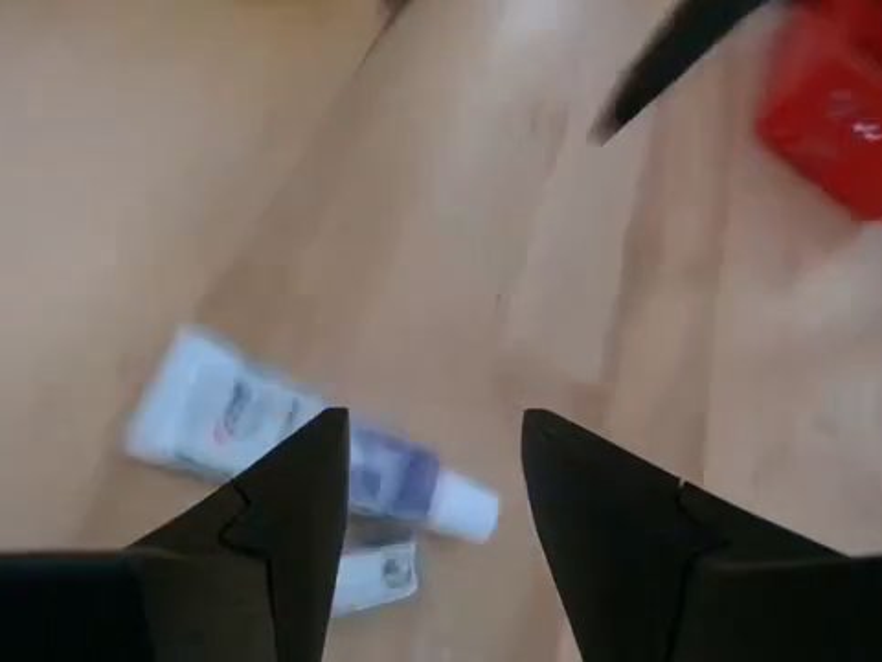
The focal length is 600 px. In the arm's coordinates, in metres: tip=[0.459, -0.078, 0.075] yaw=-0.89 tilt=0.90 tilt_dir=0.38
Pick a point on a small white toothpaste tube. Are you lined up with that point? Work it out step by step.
Small white toothpaste tube: at (223, 407)
Going straight down, the gripper lands at: (332, 516)
Offset right in the image ≈ -0.035 m
Offset up in the image ≈ 0.026 m
Image right, in the arm's axes = (cos(yaw), sin(yaw)) = (cos(-0.89), sin(-0.89)) = (0.629, -0.777)
Image up, in the arm's axes = (-sin(yaw), cos(yaw)) = (0.777, 0.629)
Move = offset right × image right + offset up × image up = -0.035 × (0.629, -0.777) + 0.026 × (0.777, 0.629) = (-0.002, 0.044) m
Target = tip + move = (0.459, -0.078) + (-0.002, 0.044) = (0.457, -0.034) m
Distance to move = √((-0.002)² + 0.044²) = 0.044 m
Lined up (within 0.02 m)? 0.044 ≥ 0.02, so no
